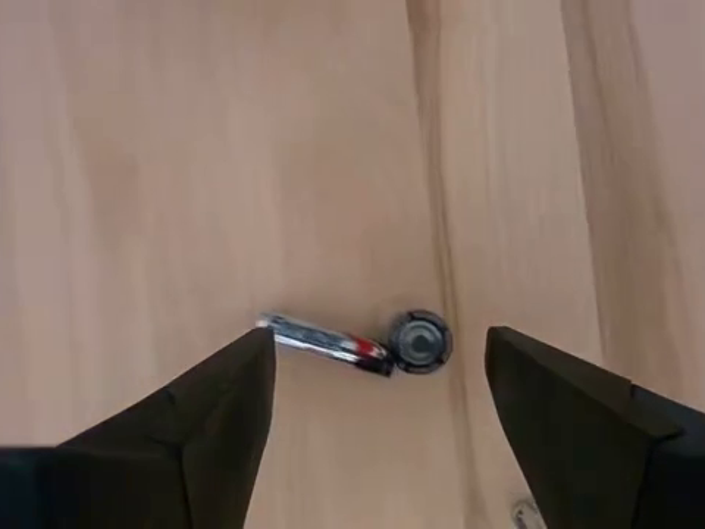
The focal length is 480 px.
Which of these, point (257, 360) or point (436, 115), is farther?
point (436, 115)

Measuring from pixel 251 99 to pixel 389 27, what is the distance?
0.164 ft

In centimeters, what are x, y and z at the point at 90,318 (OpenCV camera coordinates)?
(-8.7, 1.8, 15.5)

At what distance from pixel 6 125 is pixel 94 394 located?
3.77 inches

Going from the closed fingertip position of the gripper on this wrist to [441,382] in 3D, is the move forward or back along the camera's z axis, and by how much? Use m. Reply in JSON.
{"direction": "forward", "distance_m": 0.040}

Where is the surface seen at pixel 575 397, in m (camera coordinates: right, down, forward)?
(0.035, 0.021, 0.075)

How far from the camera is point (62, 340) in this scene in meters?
0.155

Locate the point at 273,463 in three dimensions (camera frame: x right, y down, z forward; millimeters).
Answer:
(-25, 64, 151)

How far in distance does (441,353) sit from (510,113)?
3.07 inches

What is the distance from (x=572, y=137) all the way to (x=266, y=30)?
4.07 inches

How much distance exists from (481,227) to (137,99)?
12.0cm

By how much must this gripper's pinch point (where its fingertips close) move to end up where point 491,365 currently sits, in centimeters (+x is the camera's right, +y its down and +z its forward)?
(2.3, 0.2, -0.3)

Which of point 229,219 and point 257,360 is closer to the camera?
point 257,360

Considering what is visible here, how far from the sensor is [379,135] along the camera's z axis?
0.499ft

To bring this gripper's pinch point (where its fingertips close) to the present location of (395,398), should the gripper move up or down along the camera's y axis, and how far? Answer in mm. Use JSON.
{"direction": "down", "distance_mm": 22}

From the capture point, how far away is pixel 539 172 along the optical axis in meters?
0.150

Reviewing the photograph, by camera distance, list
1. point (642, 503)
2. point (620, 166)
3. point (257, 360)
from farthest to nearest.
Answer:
point (620, 166), point (257, 360), point (642, 503)

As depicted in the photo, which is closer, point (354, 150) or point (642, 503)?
point (642, 503)

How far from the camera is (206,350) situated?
153 millimetres

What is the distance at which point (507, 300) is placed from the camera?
0.490 feet

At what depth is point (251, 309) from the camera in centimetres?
15.3

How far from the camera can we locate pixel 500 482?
148 millimetres

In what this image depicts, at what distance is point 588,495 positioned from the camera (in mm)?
72

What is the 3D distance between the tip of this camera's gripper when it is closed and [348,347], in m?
0.035

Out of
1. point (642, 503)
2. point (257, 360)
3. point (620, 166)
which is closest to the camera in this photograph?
point (642, 503)

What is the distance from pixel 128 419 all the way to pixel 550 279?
12.7cm

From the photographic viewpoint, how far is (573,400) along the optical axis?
2.96 inches
